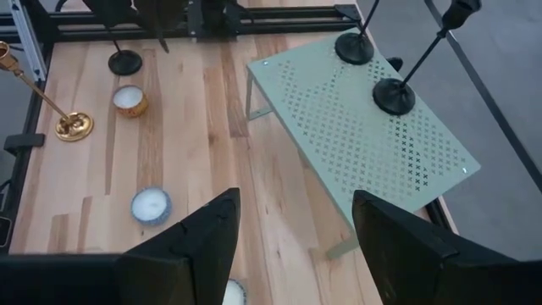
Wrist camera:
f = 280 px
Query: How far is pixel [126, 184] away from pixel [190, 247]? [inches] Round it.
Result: 20 inches
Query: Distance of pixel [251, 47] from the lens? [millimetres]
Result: 674 millimetres
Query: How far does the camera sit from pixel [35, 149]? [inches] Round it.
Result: 20 inches
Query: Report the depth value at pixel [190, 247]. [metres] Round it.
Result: 0.06 metres
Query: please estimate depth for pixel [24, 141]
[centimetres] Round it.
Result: 50 centimetres
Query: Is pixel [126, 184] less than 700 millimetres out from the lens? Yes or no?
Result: yes
